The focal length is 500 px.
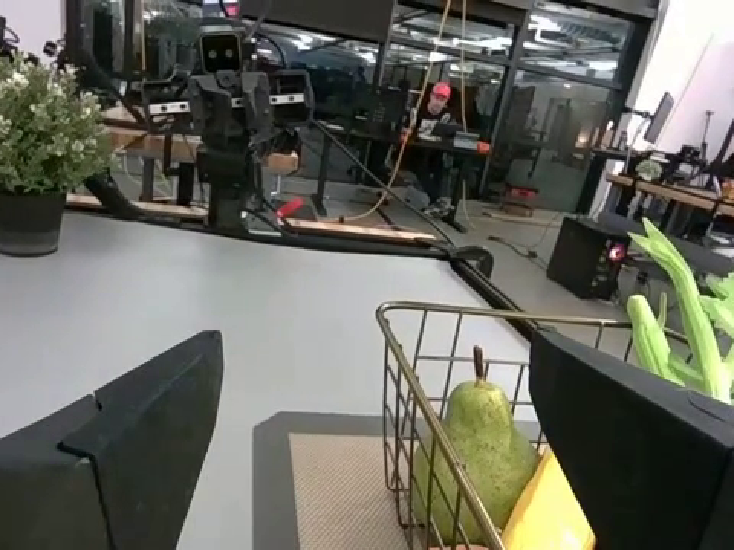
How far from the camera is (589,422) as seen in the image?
87 mm

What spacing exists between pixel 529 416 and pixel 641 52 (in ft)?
16.427

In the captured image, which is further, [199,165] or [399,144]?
[399,144]

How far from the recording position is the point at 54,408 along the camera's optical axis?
332 mm

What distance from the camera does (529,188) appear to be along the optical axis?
185.93 inches

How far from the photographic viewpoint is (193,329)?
0.473 meters

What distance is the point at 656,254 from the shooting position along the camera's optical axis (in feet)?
1.096

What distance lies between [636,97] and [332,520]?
4896mm

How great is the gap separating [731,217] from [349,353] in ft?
11.431

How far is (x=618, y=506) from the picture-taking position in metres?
0.081

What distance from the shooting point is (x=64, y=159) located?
1.660 feet

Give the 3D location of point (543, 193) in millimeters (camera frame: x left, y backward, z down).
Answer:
(-1646, -4753, -766)

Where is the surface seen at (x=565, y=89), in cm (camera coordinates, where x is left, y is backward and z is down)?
(-176.3, -453.0, -166.1)

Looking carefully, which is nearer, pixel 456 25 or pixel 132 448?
pixel 132 448

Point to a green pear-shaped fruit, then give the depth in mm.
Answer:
[480, 443], 276 mm

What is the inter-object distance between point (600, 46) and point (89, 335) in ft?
16.642

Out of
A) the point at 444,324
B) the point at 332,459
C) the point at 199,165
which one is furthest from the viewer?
the point at 199,165

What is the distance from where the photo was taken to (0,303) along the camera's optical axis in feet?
1.466
